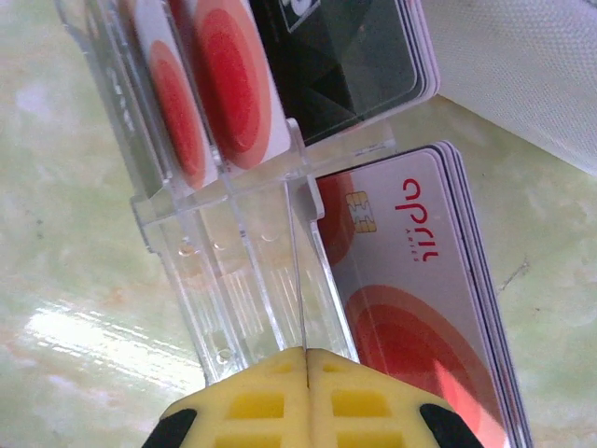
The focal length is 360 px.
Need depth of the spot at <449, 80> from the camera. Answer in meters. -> Close to 0.164 meters.
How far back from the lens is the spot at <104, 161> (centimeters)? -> Estimated at 18.5 centimeters.
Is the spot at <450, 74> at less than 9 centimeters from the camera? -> no
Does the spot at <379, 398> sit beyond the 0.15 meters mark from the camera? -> no
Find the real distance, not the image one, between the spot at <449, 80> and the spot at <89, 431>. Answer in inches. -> Estimated: 10.4 inches.
